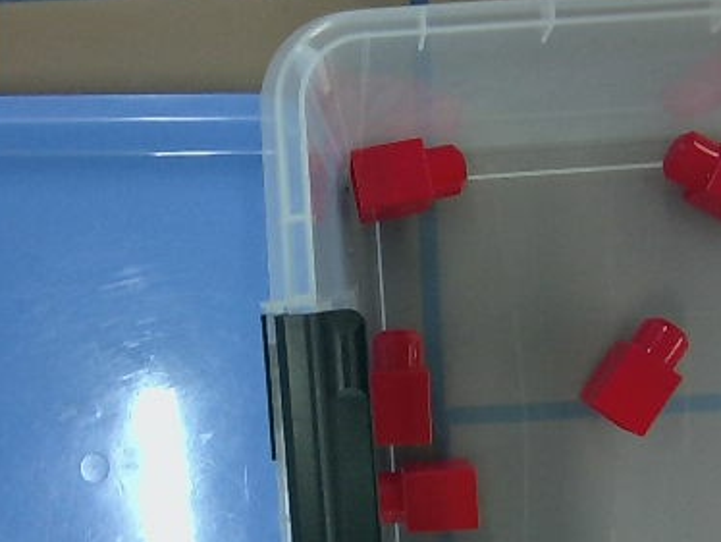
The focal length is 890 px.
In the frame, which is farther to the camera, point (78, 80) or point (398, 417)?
point (78, 80)

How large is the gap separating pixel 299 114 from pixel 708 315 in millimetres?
278

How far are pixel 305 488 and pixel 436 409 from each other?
0.18 m

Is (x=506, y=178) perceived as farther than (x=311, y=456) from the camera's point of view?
Yes

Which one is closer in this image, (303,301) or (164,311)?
(303,301)

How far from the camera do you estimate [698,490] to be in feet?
1.57

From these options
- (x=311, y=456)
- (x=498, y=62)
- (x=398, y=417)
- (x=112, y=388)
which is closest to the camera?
(x=311, y=456)

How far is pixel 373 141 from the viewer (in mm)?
442

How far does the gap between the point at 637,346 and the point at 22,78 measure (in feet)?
1.15

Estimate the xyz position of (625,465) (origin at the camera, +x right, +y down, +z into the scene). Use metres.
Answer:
(0.142, 0.104, 0.477)

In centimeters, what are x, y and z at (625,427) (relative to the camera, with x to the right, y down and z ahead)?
(13.2, 7.8, 44.6)

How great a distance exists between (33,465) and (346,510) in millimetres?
238

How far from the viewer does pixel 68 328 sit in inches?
18.64

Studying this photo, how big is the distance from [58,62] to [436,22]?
25.2cm

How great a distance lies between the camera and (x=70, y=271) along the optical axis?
1.558ft

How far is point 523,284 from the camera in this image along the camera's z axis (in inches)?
18.86

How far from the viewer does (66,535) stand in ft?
1.54

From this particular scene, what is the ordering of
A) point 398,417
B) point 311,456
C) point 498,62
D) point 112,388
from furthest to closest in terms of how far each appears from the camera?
point 112,388 > point 398,417 > point 498,62 > point 311,456

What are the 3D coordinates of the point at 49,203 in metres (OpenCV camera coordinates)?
(-0.166, -0.036, 0.476)

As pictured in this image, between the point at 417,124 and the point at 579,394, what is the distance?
17.1 centimetres

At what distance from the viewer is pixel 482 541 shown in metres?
0.47

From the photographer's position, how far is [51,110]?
45.2 centimetres

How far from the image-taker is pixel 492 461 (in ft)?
1.56
